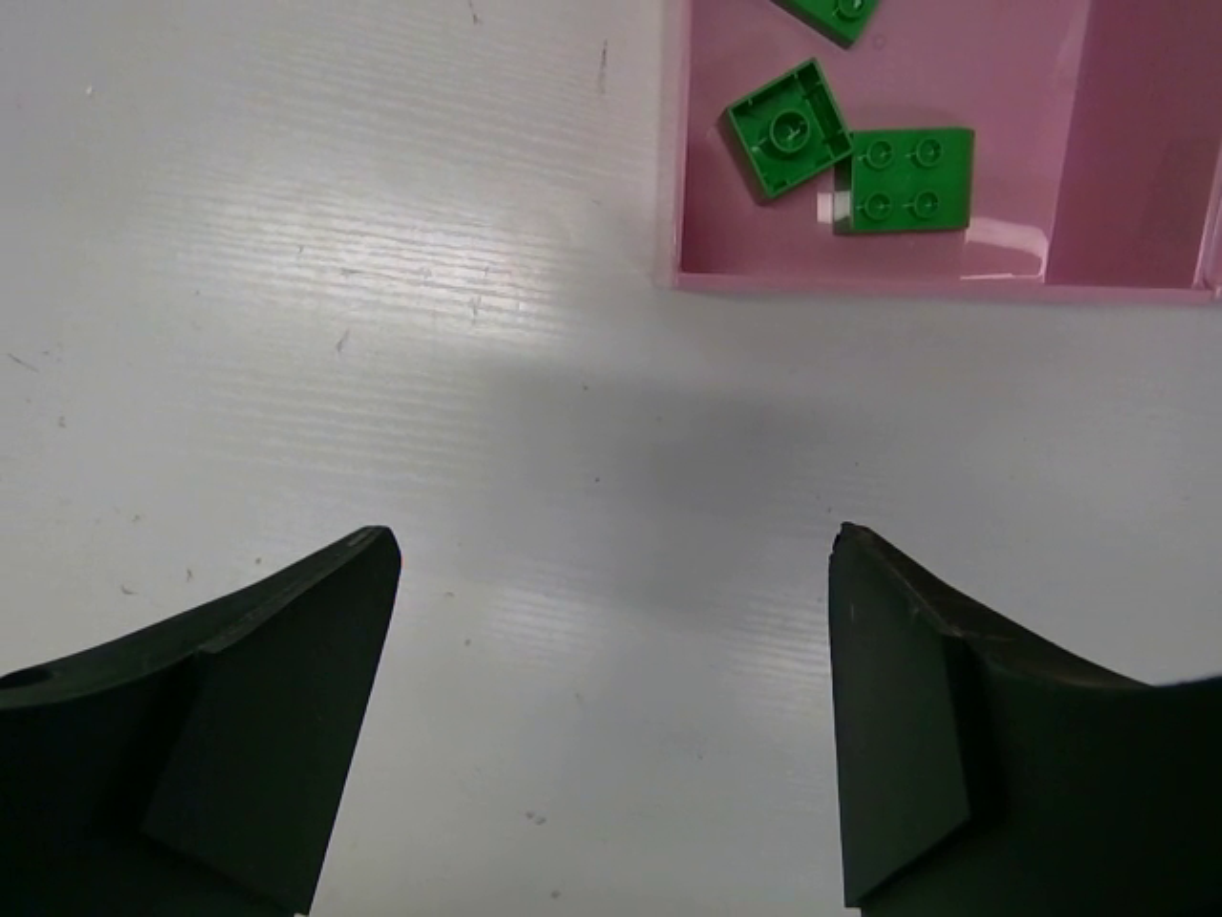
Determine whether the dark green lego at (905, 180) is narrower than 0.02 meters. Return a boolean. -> False
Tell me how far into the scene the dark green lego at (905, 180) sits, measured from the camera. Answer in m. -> Somewhere near 0.25 meters.
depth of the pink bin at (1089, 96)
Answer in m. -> It's about 0.25 meters away.
